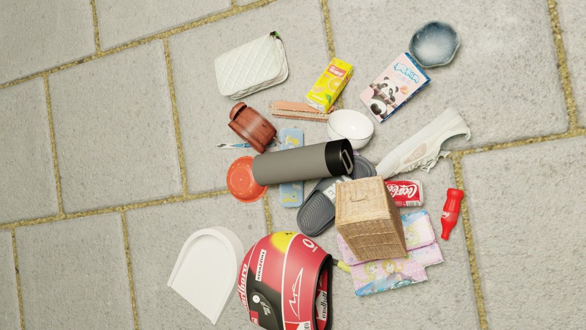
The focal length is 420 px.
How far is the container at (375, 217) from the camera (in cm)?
92.6
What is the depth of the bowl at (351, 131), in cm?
102.9
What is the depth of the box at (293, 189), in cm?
110.0
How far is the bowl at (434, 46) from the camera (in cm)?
97.6
